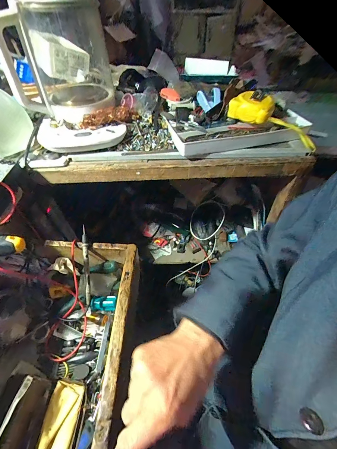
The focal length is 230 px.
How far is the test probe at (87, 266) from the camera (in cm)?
43.8
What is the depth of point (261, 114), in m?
0.442
